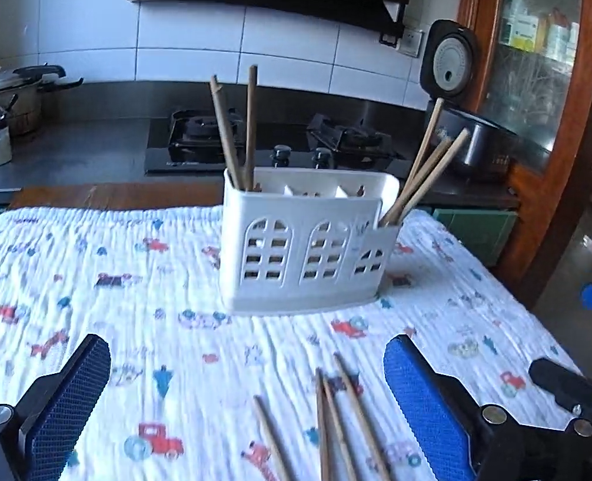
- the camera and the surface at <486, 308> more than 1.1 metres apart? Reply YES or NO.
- NO.
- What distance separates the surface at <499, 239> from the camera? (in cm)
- ~105.2 centimetres.
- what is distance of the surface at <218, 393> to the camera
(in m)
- ~0.288 metres.
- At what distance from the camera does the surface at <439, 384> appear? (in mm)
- ~87 millimetres.
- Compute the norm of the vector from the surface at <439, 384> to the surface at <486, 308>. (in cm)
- ~45.3 centimetres.
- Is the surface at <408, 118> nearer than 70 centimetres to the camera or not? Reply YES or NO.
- NO.
